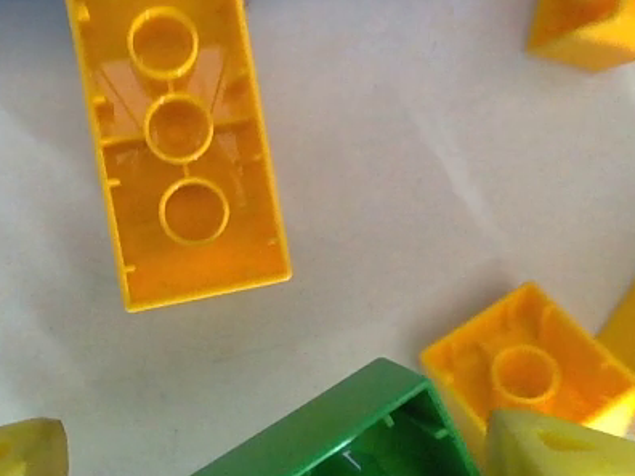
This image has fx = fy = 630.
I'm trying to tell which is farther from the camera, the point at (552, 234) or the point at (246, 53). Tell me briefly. The point at (552, 234) is further away.
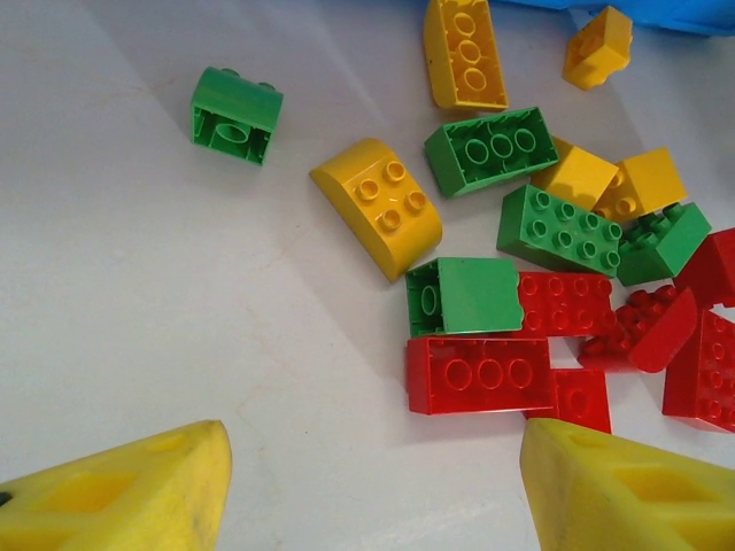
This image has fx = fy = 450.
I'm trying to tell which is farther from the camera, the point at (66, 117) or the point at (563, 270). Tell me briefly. The point at (563, 270) is further away.
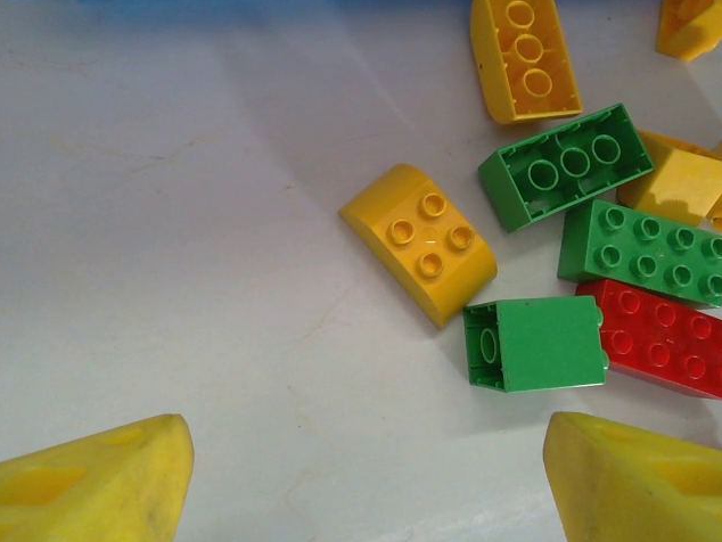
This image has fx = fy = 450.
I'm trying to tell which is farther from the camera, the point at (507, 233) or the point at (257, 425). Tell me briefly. The point at (507, 233) is further away.
